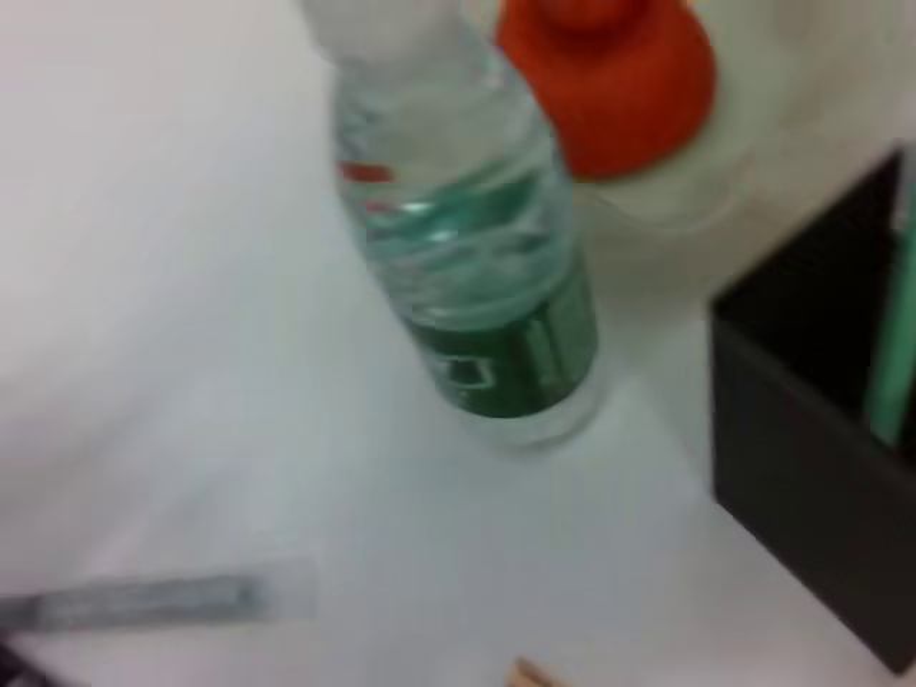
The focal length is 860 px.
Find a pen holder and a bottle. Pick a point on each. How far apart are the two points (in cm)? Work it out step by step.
Pen holder: pixel (806, 478), depth: about 20.4 cm
Bottle: pixel (452, 185), depth: about 19.4 cm
Gap across the image: about 10.6 cm
Depth gap = 20.4 - 19.4 = 1.0 cm
Distance = sqrt(gap across the image^2 + depth gap^2) = sqrt(10.6^2 + 1.0^2) = 10.6 cm
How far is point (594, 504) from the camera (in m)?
0.284
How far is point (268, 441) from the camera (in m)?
0.323
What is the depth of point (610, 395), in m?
0.302
